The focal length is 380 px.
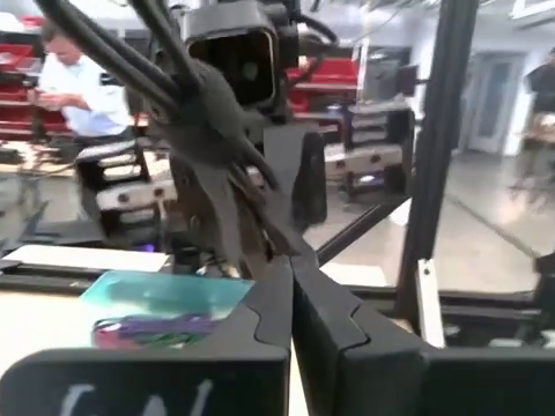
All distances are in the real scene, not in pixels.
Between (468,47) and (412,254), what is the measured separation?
291 mm

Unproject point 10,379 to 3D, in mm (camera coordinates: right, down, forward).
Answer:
(-26, 17, 34)

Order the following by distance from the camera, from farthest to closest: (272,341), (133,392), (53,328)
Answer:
(53,328) > (272,341) > (133,392)

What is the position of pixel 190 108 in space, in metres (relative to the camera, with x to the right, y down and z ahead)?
(-0.033, -0.038, 0.140)

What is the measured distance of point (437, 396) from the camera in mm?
37

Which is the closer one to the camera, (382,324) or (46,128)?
(382,324)

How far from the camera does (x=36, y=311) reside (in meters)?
0.56

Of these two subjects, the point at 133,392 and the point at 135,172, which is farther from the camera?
the point at 135,172

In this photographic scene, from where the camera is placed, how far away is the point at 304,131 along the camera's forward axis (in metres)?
0.19

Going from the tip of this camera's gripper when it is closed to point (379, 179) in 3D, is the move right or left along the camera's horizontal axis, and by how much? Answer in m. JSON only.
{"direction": "right", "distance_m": 0.054}

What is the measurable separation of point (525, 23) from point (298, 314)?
4.88m

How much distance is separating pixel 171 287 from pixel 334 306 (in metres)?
0.54

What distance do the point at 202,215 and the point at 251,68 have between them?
82mm

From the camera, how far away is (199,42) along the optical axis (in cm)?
18.6

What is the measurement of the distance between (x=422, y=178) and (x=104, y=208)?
454mm

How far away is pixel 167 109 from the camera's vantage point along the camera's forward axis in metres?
0.14

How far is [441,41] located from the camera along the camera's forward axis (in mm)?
491

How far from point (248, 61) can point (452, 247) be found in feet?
10.61

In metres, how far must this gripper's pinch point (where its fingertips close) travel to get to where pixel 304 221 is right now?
0.09

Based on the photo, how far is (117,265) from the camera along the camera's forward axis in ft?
2.33

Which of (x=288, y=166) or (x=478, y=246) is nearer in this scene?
(x=288, y=166)

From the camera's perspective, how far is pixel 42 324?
0.53m

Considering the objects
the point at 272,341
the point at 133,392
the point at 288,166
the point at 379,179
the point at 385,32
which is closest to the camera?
the point at 133,392

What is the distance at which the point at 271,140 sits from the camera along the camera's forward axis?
7.25 inches

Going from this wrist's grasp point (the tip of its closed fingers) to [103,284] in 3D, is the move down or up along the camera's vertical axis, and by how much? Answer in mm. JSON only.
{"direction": "down", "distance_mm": 95}

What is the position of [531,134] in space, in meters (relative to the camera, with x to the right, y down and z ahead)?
(2.745, -0.795, 4.187)

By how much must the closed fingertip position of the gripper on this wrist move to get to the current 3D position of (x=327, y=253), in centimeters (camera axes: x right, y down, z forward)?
(7.1, 4.9, 46.2)
